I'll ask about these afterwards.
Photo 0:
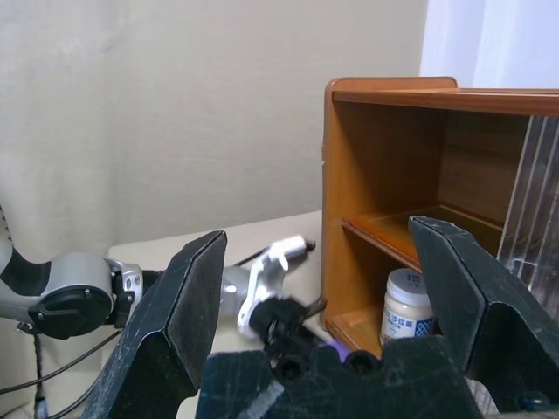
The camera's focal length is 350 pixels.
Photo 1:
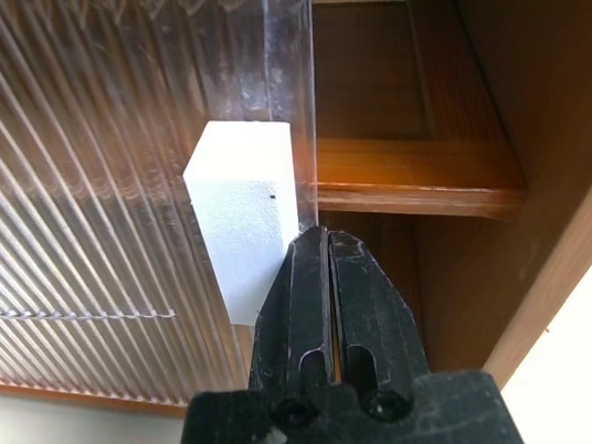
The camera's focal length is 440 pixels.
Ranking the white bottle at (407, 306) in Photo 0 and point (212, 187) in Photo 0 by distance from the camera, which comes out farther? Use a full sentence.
Of the pair the white bottle at (407, 306) in Photo 0 and point (212, 187) in Photo 0, the one farther out is point (212, 187) in Photo 0.
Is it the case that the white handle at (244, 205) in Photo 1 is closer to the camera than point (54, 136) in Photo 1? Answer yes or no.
yes
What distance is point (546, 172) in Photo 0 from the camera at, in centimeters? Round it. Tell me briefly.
Point (546, 172) in Photo 0 sits 21 centimetres from the camera.
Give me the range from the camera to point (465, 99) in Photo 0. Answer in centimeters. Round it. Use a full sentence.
Judging by eye, point (465, 99) in Photo 0 is 25 centimetres from the camera.
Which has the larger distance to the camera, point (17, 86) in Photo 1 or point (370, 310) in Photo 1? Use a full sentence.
Comparing how far point (17, 86) in Photo 1 and point (370, 310) in Photo 1 are from the camera, the farther is point (17, 86) in Photo 1.
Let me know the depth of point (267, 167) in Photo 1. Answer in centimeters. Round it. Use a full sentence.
The range from the camera to point (267, 167) in Photo 1 is 9 centimetres.
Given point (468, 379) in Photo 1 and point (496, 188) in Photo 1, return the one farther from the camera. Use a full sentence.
Of point (468, 379) in Photo 1 and point (496, 188) in Photo 1, the more remote from the camera is point (496, 188) in Photo 1.
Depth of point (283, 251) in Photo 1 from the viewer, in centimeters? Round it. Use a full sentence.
Point (283, 251) in Photo 1 has a depth from the camera of 10 centimetres.
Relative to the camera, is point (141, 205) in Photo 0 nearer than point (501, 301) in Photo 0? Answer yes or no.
no
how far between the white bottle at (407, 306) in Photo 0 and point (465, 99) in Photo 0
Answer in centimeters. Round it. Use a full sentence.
The distance separating the white bottle at (407, 306) in Photo 0 and point (465, 99) in Photo 0 is roughly 23 centimetres.
